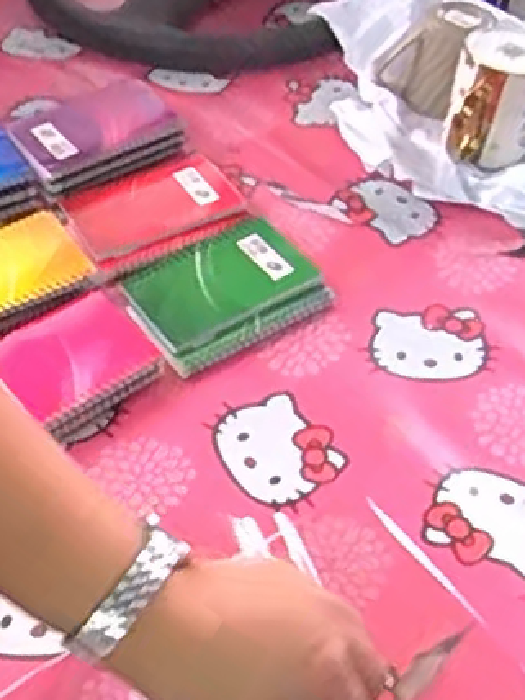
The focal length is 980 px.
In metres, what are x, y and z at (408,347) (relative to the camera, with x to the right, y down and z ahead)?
(0.103, -0.002, 0.699)

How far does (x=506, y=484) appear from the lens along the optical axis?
2.043 feet

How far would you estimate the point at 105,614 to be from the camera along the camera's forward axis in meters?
0.385

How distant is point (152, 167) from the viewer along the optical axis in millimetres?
798

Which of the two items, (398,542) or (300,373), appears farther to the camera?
(300,373)

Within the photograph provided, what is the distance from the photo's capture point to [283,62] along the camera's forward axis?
3.046 feet

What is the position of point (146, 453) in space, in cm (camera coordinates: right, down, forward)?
(-7.4, 6.6, 62.5)

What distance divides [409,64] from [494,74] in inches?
4.60

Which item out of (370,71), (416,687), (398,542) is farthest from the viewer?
(370,71)

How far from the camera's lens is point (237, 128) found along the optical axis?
2.818 feet

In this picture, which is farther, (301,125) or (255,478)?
(301,125)

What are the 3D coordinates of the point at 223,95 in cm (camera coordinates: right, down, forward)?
(-3.6, -23.6, 89.3)

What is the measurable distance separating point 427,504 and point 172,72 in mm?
503

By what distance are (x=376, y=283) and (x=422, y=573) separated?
0.771 ft

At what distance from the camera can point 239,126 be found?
864mm

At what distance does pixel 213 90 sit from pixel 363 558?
0.498 meters

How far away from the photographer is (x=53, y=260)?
28.70 inches

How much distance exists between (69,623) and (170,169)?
0.486 metres

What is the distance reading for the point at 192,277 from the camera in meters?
0.721

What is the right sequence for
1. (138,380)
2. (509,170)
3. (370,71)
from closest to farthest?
(138,380) < (509,170) < (370,71)

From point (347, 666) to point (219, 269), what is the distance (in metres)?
0.376

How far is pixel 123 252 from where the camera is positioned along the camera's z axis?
741mm

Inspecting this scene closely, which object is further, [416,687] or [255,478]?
[255,478]
